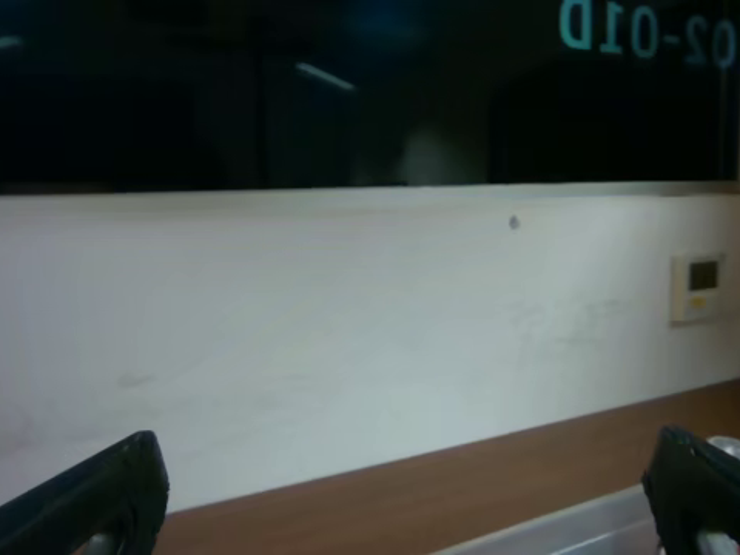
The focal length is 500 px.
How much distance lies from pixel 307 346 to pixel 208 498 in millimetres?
222

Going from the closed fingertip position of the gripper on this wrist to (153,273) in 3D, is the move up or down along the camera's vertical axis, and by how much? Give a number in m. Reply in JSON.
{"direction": "up", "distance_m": 0.038}

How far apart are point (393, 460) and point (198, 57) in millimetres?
575

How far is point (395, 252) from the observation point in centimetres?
69.0

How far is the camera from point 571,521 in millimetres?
396

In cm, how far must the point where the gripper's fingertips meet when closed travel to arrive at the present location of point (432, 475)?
61.7

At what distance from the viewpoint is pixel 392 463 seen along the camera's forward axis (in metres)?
0.702

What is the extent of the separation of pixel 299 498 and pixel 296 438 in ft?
0.244

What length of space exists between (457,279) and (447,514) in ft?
1.028

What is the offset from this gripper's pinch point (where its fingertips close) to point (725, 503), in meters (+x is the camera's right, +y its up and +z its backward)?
(0.045, 0.001, 0.027)

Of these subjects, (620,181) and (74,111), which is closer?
(74,111)

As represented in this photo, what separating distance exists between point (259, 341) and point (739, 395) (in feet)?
2.852

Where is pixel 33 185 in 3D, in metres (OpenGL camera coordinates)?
(-0.350, 0.096, -0.549)

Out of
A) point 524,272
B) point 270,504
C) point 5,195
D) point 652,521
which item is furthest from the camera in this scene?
point 524,272

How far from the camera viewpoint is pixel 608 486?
0.609 metres

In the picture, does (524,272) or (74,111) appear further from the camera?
(524,272)

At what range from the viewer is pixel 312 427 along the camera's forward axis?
0.671 meters

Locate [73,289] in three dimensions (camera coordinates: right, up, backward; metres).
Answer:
(-0.322, -0.013, -0.571)

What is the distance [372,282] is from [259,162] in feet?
0.688

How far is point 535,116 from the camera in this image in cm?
74.8

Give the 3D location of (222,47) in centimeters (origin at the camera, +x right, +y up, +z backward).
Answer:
(-17.0, 26.8, -59.6)

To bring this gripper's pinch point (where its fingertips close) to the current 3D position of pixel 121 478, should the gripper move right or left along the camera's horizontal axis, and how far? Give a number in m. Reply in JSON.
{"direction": "left", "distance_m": 0.047}

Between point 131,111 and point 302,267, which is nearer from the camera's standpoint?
point 131,111

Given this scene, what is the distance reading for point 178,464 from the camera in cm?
62.1

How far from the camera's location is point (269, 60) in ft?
2.015

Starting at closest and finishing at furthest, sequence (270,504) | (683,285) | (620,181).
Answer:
(270,504), (620,181), (683,285)

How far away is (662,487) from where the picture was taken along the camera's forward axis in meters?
0.086
